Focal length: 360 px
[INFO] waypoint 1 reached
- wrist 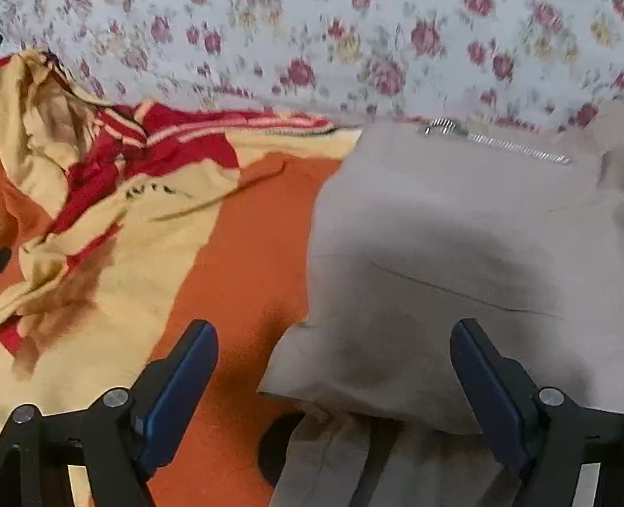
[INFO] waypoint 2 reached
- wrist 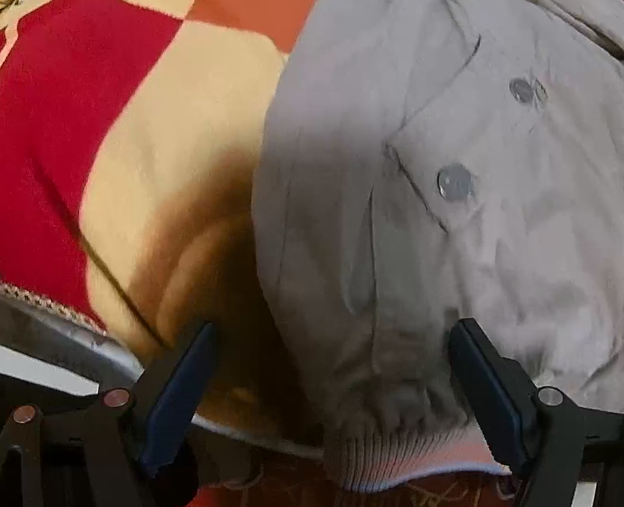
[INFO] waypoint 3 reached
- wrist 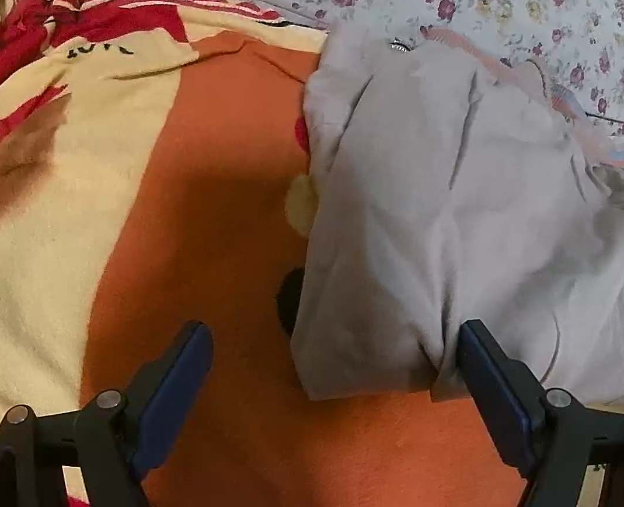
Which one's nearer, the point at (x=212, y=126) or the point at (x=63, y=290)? point at (x=63, y=290)
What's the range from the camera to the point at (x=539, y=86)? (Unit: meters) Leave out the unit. 0.277
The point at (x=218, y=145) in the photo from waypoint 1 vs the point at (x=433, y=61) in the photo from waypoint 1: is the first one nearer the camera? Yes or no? No.
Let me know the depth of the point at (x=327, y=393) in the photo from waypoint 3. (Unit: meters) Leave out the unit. 0.124
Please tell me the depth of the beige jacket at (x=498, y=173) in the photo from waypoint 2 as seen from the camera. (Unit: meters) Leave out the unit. 0.134
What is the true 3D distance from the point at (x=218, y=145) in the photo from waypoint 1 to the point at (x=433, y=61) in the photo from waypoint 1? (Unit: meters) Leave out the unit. 0.193
